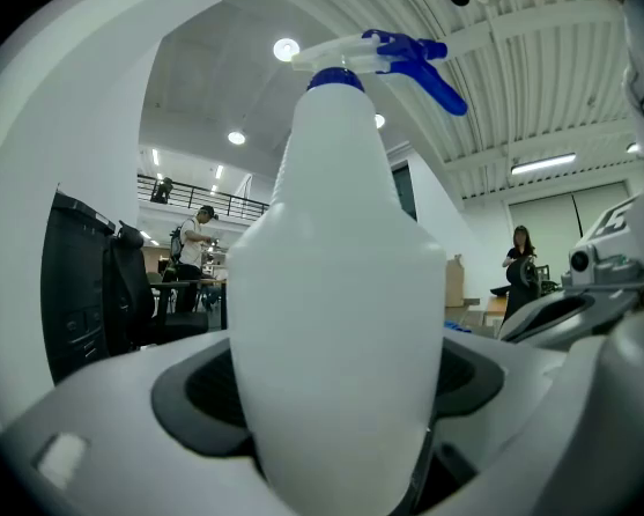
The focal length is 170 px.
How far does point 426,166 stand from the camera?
4051 millimetres

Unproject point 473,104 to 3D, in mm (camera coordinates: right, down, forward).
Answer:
(1586, -1629, 1046)

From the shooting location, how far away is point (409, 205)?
481.1 cm

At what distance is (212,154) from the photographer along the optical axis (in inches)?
192.51

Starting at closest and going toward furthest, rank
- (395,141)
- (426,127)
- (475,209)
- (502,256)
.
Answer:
(426,127) → (502,256) → (475,209) → (395,141)

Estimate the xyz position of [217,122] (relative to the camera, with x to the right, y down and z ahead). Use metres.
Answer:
(-3.170, -3.905, 3.928)

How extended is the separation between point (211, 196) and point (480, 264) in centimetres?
791.0

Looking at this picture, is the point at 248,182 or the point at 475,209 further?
the point at 248,182

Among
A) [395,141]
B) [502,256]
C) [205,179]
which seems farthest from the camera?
[205,179]

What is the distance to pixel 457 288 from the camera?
3384mm

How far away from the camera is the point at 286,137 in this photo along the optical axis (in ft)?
16.086

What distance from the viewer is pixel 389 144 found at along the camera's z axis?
4598mm

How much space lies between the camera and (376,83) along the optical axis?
3.206 feet

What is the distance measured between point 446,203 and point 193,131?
25.156 ft

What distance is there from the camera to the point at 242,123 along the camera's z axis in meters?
4.173

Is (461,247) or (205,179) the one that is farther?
(205,179)

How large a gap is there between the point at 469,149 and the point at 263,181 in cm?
637.5

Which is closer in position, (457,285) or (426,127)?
(426,127)

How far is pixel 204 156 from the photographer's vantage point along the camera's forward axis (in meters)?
4.846

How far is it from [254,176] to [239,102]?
2.783 metres

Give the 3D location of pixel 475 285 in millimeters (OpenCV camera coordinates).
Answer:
(3528, 698, 3165)

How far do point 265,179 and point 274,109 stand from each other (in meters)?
2.752

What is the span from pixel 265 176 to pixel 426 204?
217.13 inches
